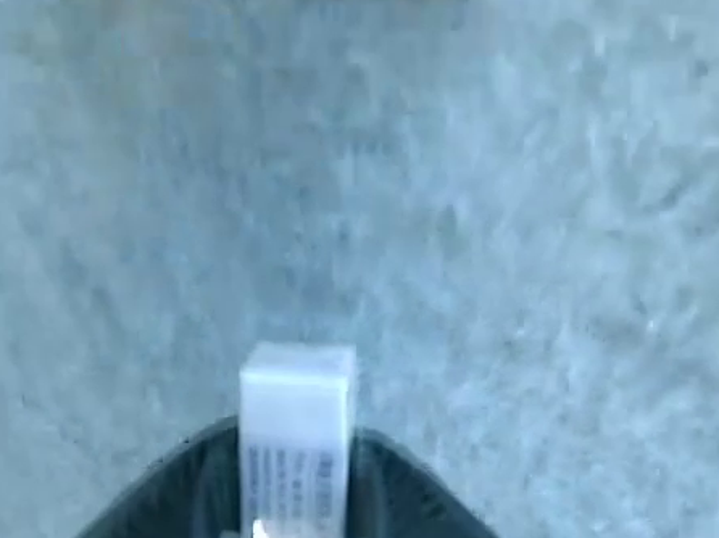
Determine whether the point at x=84, y=33 is located at a distance greater than 0.11 m from the camera. Reply YES or NO.
YES.

Give the 3D distance separating the point at x=521, y=376 and the point at x=384, y=429. Measure in m. A rough figure will do.
0.04 m.

Estimate the camera's range to the point at x=437, y=63. Measure in m. A rough figure will do.
0.20 m.

How far into the scene is the point at x=492, y=334, counting from the camera in m? A rough figure will do.
0.19 m.

Estimate depth: the point at x=102, y=282. Measure in m. A rough figure will do.
0.20 m.

In this photo, does the point at x=99, y=387 lie less than 0.09 m from the point the shot was taken from? Reply YES or NO.
NO.

